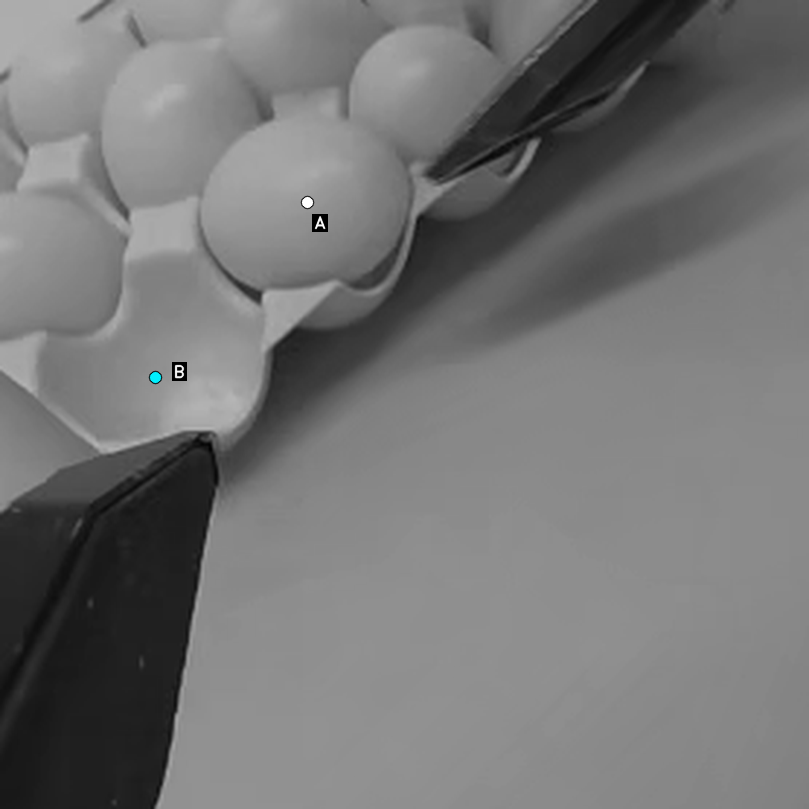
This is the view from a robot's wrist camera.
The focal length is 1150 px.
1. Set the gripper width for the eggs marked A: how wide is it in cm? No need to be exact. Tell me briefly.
About 5 centimetres.
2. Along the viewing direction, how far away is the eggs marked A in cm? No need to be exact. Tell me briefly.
That's 26 centimetres.
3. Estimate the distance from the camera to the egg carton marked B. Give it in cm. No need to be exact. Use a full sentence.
The camera is 26 centimetres from the egg carton marked B.
